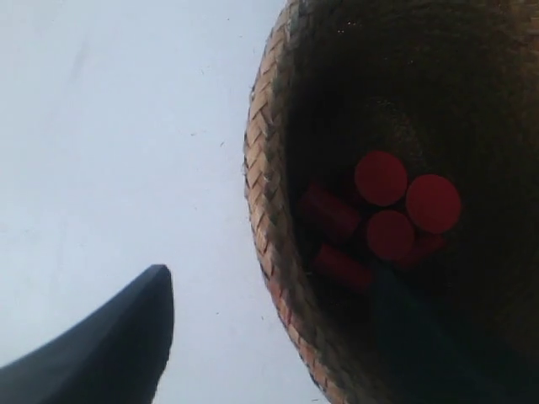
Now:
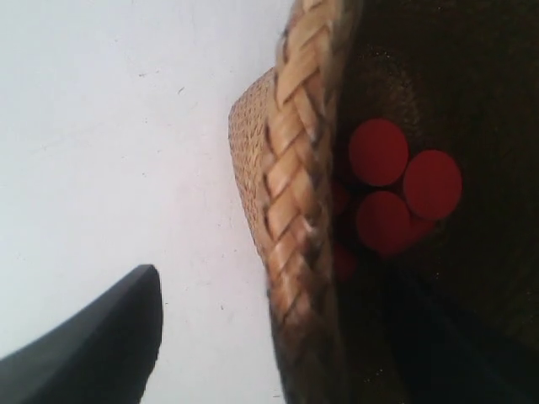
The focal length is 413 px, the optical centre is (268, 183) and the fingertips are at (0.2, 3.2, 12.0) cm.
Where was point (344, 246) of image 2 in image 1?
[360, 262]
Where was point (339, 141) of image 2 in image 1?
[347, 171]
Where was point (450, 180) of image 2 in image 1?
[448, 197]
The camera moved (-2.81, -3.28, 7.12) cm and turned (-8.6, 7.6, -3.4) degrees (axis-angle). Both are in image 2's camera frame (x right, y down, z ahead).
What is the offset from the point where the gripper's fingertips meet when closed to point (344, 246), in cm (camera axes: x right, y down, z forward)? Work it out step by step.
In image 1: (360, 262)
Lens distortion: small
With the camera's turn undone = (360, 262) rotated by (8.6, -7.6, 3.4) degrees = (300, 202)
Shift in x = 300 - 344 = -44 px
Pixels from centre = 300 - 268 = 32 px
Depth = (focal length * move right - pixels from centre * move ahead) / shift = (413 * (-2.81) - 32 * 7.12) / (-44) = (-1160.53 - 227.84) / (-44) = -1388.37 / (-44) = 31.6 cm
Right of the camera = (x - centre x) * depth / focal length = (344 - 268) * 31.6 / 413 = 5.8 cm
Down from the camera = (y - centre y) * depth / focal length = (246 - 183) * 31.6 / 413 = 4.8 cm
Offset = (right, down, depth) - fingertips = (5.8, 4.8, 31.6) - (0.2, 3.2, 12.0) = (5.6, 1.6, 19.6) cm
Between the fingers? no
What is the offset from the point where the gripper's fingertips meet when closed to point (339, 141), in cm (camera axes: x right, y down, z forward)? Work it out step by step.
In image 1: (347, 171)
Lens distortion: small
With the camera's turn undone = (347, 171) rotated by (8.6, -7.6, 3.4) degrees = (294, 112)
Shift in x = 294 - 339 = -45 px
Pixels from centre = 294 - 268 = 26 px
Depth = (focal length * move right - pixels from centre * move ahead) / shift = (413 * (-2.81) - 26 * 7.12) / (-45) = (-1160.53 - 185.12) / (-45) = -1345.65 / (-45) = 29.9 cm
Right of the camera = (x - centre x) * depth / focal length = (339 - 268) * 29.9 / 413 = 5.1 cm
Down from the camera = (y - centre y) * depth / focal length = (141 - 183) * 29.9 / 413 = -3.0 cm
Offset = (right, down, depth) - fingertips = (5.1, -3.0, 29.9) - (0.2, 3.2, 12.0) = (4.9, -6.2, 17.9) cm
Between the fingers? no
